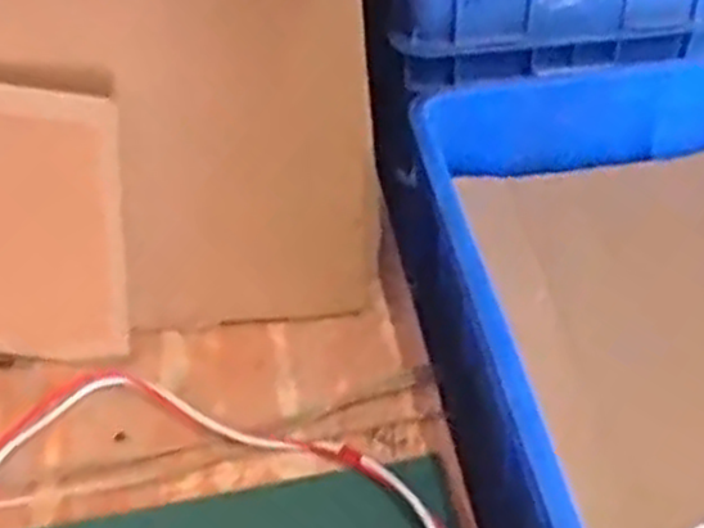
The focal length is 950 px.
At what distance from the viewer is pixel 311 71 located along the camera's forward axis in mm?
806

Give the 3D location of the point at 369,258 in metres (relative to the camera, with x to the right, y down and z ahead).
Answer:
(0.017, -0.004, 0.863)

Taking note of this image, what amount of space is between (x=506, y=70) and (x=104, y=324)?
0.56 meters

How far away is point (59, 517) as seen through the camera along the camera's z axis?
27.41 inches

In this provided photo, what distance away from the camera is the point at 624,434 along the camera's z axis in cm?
80.3

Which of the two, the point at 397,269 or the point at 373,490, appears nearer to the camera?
the point at 373,490

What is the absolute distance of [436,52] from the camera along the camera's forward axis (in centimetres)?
108.0

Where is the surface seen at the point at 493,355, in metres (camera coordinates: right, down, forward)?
(0.101, 0.065, 0.661)

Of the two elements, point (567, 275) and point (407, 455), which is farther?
point (567, 275)

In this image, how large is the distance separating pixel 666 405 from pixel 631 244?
0.17 m

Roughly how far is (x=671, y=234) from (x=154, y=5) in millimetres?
519

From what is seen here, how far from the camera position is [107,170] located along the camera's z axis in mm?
744

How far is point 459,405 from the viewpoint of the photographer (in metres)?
0.81

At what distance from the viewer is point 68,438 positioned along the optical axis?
745 mm

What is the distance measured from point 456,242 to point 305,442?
0.20 meters

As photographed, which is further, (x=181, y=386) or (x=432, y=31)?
(x=432, y=31)

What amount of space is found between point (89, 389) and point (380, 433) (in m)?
0.24

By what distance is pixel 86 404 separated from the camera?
2.506ft

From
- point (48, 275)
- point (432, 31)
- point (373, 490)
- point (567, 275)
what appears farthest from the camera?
point (432, 31)

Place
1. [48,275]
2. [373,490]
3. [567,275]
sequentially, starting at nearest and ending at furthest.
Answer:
[373,490] → [48,275] → [567,275]

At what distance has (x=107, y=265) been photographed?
30.43 inches

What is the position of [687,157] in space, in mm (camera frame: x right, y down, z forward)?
(343, -109, 947)

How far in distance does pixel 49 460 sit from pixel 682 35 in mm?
793
